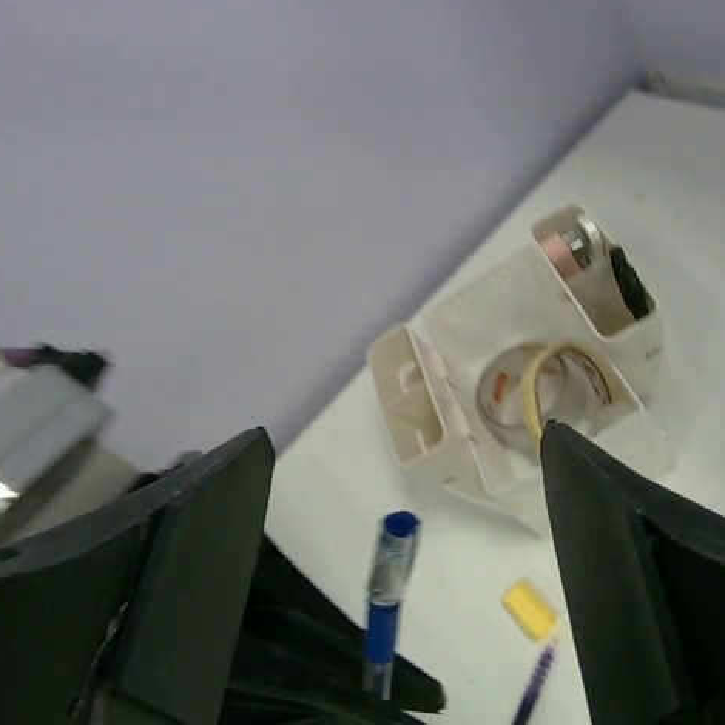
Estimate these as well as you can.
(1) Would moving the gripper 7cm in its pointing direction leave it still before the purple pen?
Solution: No.
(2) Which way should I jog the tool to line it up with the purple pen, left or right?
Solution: right
